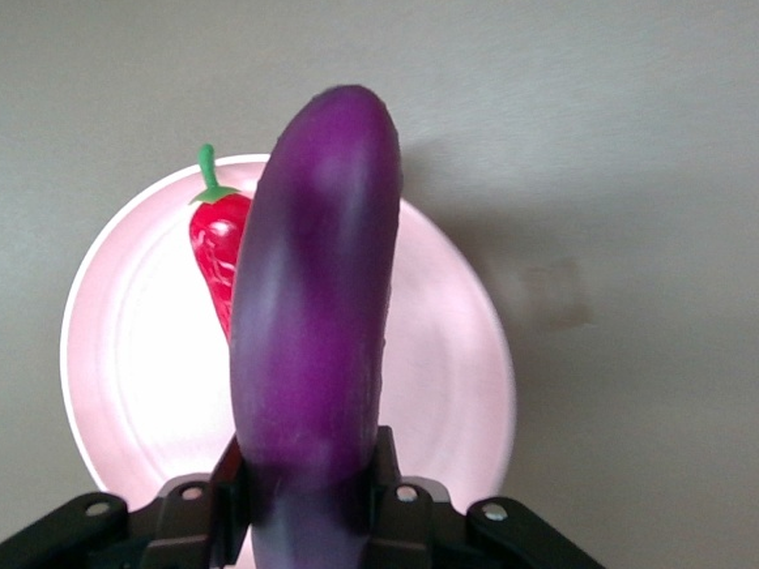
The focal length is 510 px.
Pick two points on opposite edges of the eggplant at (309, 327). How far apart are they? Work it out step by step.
Physical size ≈ 3.9 cm
Edge pixels: (231, 319), (383, 335)
Size in the image = √((383 − 231)² + (335 − 319)²) = 153 px
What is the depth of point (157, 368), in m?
0.24
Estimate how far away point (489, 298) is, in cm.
19.5
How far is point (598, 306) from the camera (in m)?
0.21
